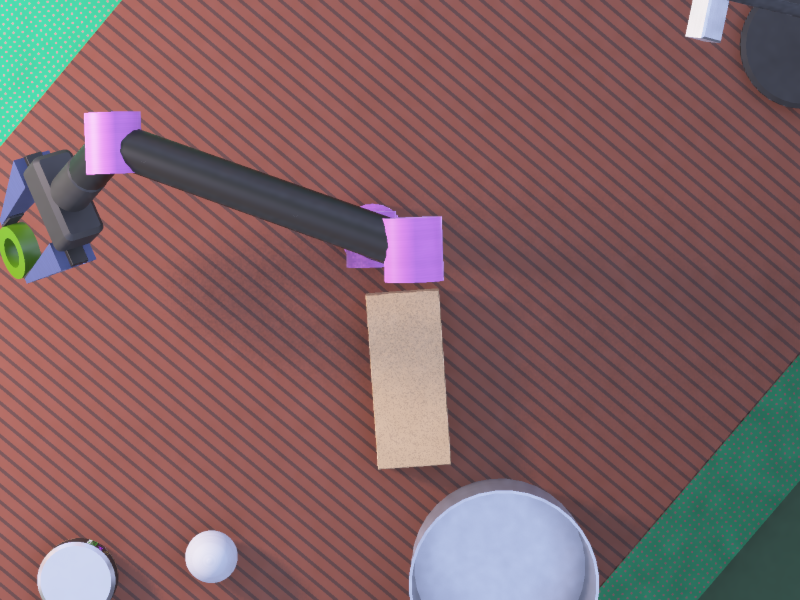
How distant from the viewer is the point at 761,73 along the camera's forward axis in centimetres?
250.8

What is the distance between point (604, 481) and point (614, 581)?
679mm

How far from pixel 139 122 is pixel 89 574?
0.605 metres

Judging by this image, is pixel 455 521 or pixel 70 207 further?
pixel 455 521

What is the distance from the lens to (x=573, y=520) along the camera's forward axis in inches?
96.02

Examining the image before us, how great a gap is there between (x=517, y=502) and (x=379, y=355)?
0.741 ft

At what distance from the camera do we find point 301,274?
8.333 ft

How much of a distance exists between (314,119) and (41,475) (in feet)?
1.613

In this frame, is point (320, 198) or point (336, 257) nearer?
point (320, 198)

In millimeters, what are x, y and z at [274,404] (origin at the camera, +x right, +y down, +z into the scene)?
(-137, 114, 2548)

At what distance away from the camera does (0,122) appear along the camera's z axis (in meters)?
3.167

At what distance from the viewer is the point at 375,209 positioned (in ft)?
8.204

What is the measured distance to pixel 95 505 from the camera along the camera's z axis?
8.383 feet

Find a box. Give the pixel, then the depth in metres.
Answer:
(408,378), 2.505 metres

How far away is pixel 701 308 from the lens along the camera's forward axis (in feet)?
8.336

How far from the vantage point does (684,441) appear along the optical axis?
2.549 m

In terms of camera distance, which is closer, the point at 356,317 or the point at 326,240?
the point at 326,240

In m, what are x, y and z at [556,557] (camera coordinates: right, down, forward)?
(0.172, 0.282, 2.553)
